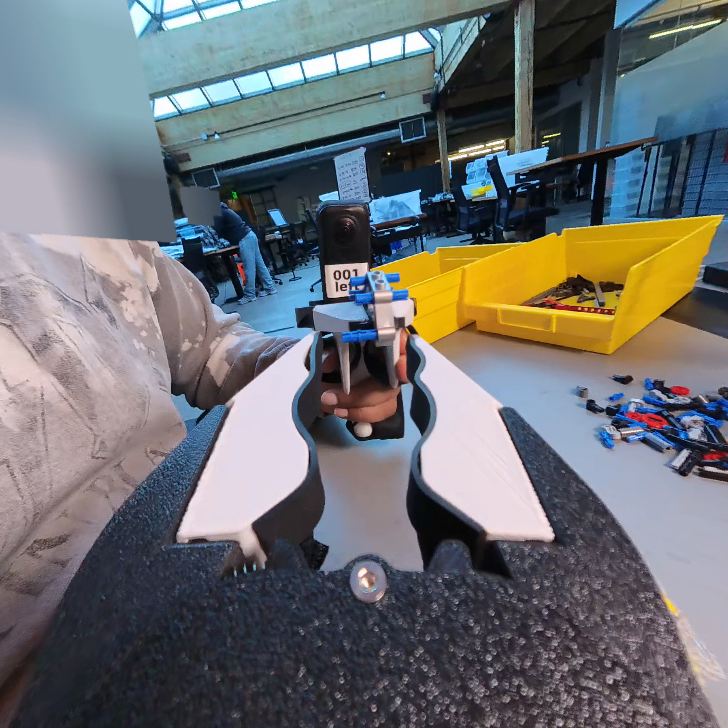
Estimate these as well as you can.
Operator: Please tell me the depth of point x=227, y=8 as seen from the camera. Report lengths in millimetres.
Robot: approximately 4572 mm
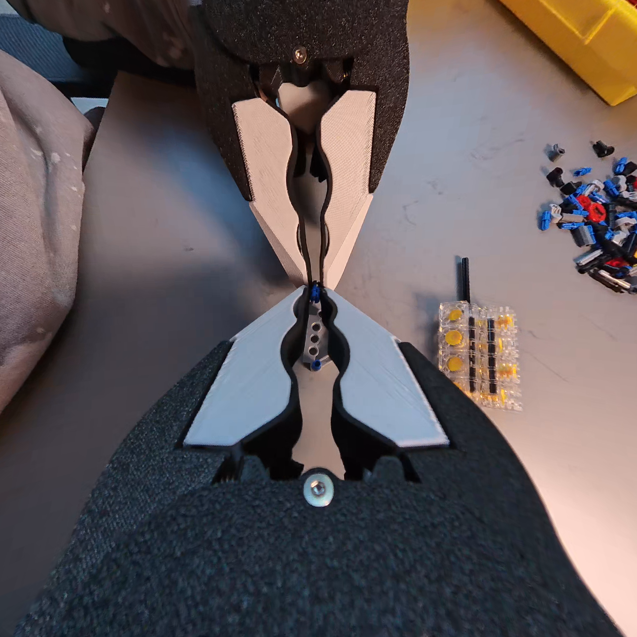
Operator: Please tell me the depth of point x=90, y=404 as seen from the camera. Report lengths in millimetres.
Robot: approximately 165 mm
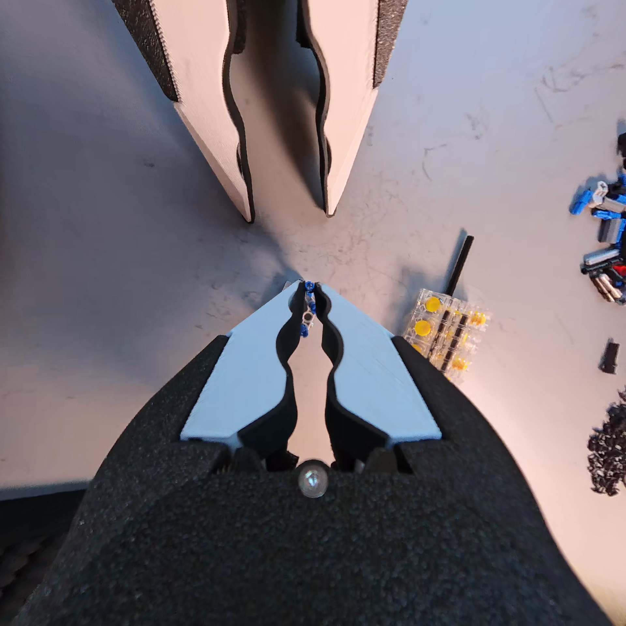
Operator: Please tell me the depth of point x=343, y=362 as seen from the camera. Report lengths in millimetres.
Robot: approximately 85 mm
